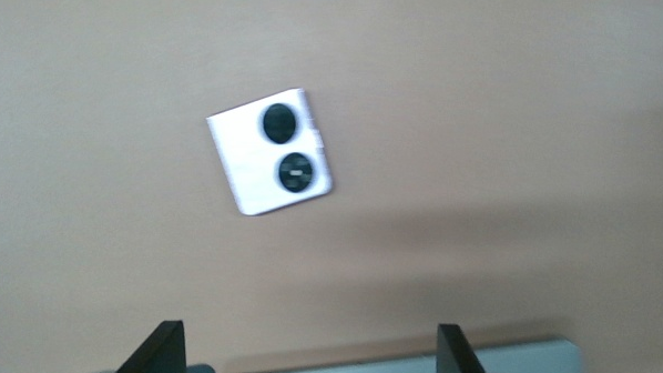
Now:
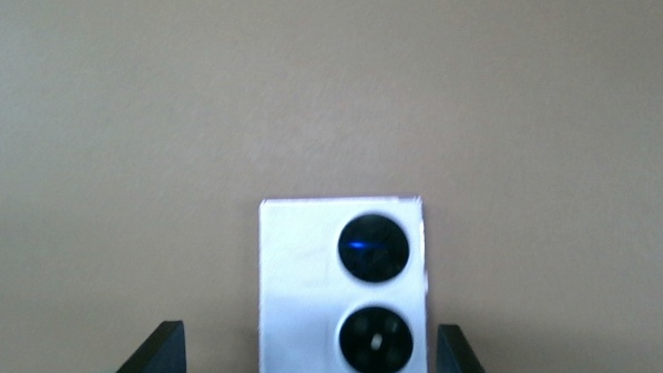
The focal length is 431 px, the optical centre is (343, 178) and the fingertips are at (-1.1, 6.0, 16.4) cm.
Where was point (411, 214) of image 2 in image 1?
[295, 99]
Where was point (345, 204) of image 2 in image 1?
[256, 104]
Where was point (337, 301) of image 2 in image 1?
[269, 158]
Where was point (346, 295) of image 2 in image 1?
[273, 153]
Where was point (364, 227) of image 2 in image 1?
[272, 113]
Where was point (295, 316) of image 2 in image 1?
[250, 173]
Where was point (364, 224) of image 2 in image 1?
[272, 112]
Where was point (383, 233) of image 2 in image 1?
[284, 114]
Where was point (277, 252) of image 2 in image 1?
[227, 142]
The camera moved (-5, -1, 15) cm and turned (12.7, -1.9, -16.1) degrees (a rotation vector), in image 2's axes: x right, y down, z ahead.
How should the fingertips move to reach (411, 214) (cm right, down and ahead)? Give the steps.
Same point in image 1: (295, 99)
Lens distortion: small
With the camera's turn undone = (295, 99) rotated by (-12.7, 1.9, 16.1) degrees = (320, 186)
Parallax in x = 320 - 411 = -91 px
Pixels from centre = 320 - 343 = -23 px
Depth = (focal length * move right - pixels from centre * move ahead) / parallax = (431 * (-5) - (-23) * 15) / (-91) = (-2155 - (-345)) / (-91) = -1810 / (-91) = 19.9 cm
Right of the camera = (x - centre x) * depth / focal length = (411 - 343) * 19.9 / 431 = 3.1 cm
Down from the camera = (y - centre y) * depth / focal length = (214 - 178) * 19.9 / 431 = 1.7 cm
From the fingertips = (right, down, depth) - fingertips = (3.1, 1.7, 19.9) - (-1.1, 6.0, 16.4) = (4.2, -4.3, 3.5) cm
Is that point where the fingertips would close? no
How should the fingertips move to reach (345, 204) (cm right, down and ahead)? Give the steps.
Same point in image 1: (256, 104)
Lens distortion: small
With the camera's turn undone = (256, 104) rotated by (-12.7, 1.9, 16.1) degrees = (282, 180)
Parallax in x = 282 - 345 = -63 px
Pixels from centre = 282 - 343 = -61 px
Depth = (focal length * move right - pixels from centre * move ahead) / parallax = (431 * (-5) - (-61) * 15) / (-63) = (-2155 - (-915)) / (-63) = -1240 / (-63) = 19.7 cm
Right of the camera = (x - centre x) * depth / focal length = (345 - 343) * 19.7 / 431 = 0.1 cm
Down from the camera = (y - centre y) * depth / focal length = (204 - 178) * 19.7 / 431 = 1.2 cm
From the fingertips = (right, down, depth) - fingertips = (0.1, 1.2, 19.7) - (-1.1, 6.0, 16.4) = (1.2, -4.8, 3.3) cm
Is that point where the fingertips would close? no
